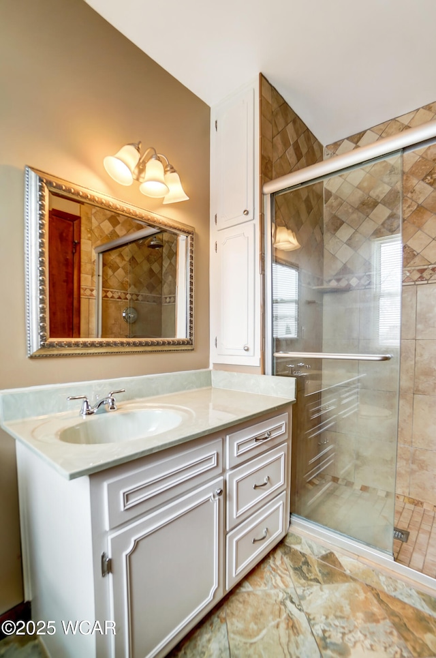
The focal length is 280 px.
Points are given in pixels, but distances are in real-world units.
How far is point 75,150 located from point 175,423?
1.26 meters

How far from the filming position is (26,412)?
1.07 m

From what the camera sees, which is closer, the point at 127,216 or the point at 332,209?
the point at 127,216

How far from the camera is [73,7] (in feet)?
4.09

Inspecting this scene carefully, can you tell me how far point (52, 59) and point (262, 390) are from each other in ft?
5.96

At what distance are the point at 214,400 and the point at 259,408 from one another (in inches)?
10.3

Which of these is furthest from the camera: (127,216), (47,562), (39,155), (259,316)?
(259,316)

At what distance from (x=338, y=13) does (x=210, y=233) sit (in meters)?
1.20

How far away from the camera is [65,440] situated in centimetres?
100

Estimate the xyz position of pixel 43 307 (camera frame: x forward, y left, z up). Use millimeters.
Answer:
(1118, 692, 84)

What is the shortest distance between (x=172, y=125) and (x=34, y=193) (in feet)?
3.19

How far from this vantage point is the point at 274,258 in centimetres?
172

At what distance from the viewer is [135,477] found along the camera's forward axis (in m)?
0.82

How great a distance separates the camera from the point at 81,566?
2.53ft

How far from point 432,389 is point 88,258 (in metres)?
2.26

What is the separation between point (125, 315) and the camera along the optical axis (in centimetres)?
141

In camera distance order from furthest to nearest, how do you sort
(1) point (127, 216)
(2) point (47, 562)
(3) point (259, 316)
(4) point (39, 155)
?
(3) point (259, 316) → (1) point (127, 216) → (4) point (39, 155) → (2) point (47, 562)

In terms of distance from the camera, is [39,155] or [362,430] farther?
[362,430]

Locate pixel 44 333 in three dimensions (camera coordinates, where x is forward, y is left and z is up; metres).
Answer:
(1.12, 0.69, -0.02)

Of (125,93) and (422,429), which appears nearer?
(125,93)

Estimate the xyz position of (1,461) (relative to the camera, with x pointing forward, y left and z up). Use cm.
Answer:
(105, 80, -49)

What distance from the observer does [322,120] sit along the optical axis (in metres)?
2.09

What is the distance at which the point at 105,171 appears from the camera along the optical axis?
1.33 meters
